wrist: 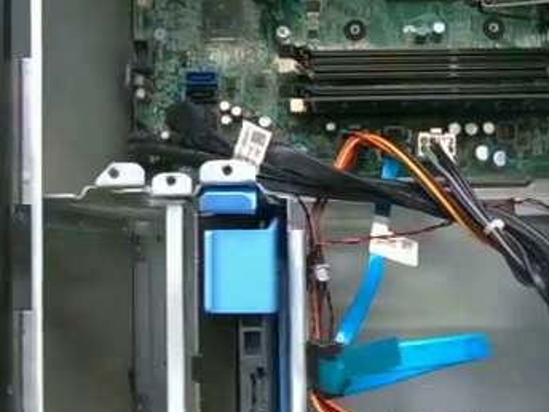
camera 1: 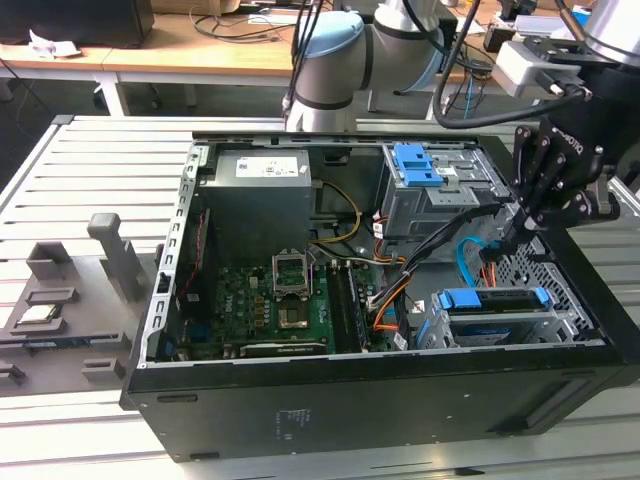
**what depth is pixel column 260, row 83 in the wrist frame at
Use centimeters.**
34

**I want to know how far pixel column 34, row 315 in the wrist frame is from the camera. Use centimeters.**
20

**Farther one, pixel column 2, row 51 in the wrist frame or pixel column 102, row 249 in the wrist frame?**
pixel column 102, row 249 in the wrist frame

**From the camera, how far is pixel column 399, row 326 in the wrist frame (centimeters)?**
35

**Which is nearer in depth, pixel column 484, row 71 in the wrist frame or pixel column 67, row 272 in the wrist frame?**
pixel column 67, row 272 in the wrist frame

